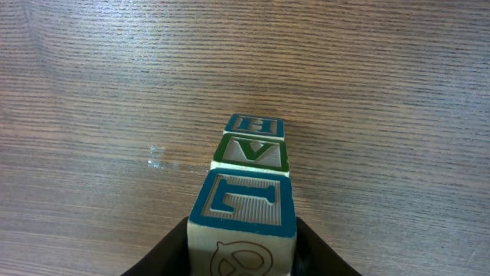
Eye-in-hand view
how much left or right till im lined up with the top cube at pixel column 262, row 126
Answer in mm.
Right by 10 millimeters
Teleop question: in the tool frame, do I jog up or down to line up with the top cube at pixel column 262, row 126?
Up
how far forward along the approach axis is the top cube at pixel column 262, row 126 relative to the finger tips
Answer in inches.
1.8 inches
